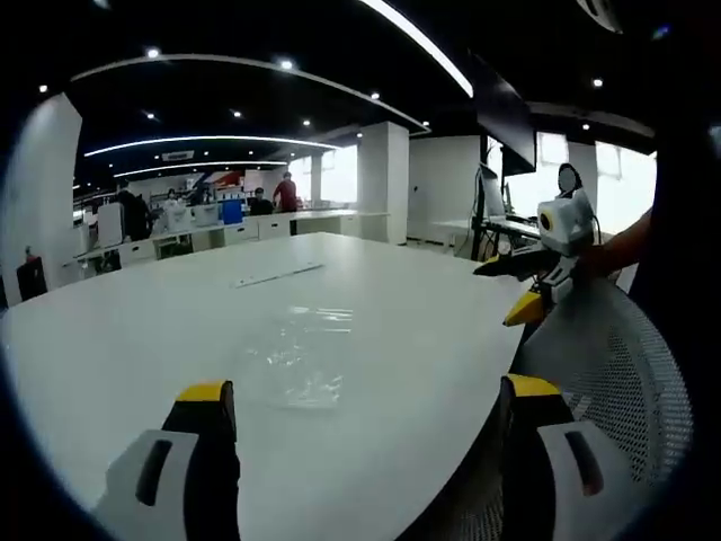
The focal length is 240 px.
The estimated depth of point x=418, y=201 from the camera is 4.969 meters.
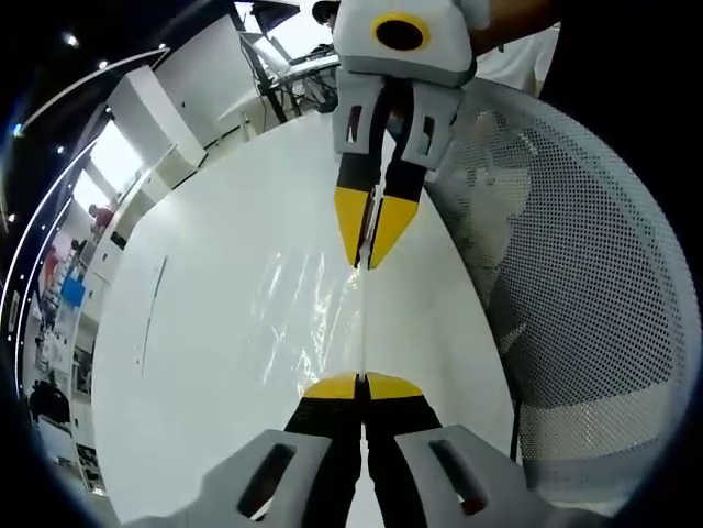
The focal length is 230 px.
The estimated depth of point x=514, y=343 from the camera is 0.189 meters.
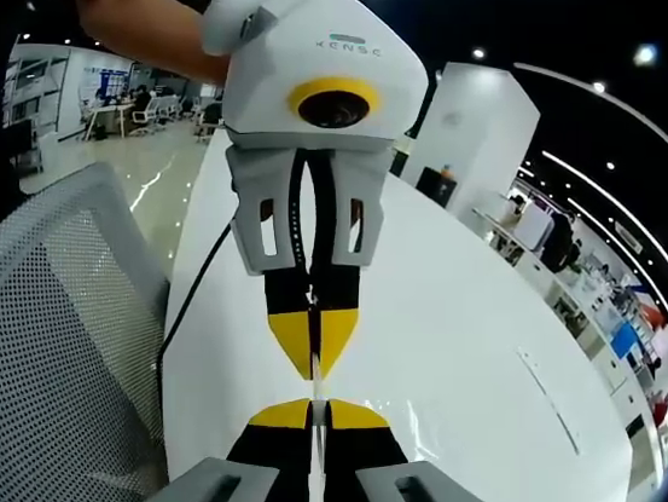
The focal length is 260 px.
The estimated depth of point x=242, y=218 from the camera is 0.124 meters.
